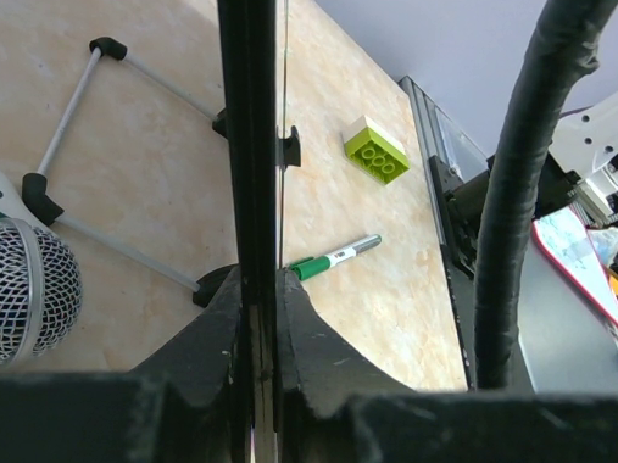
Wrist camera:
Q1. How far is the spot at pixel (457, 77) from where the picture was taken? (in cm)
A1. About 88.2 cm.

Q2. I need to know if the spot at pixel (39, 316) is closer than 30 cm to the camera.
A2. yes

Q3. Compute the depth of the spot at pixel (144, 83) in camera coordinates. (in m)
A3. Estimated at 0.344 m.

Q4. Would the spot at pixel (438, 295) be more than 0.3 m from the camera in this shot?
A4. yes

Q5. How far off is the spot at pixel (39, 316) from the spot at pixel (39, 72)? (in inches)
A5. Straight line: 6.9 in.

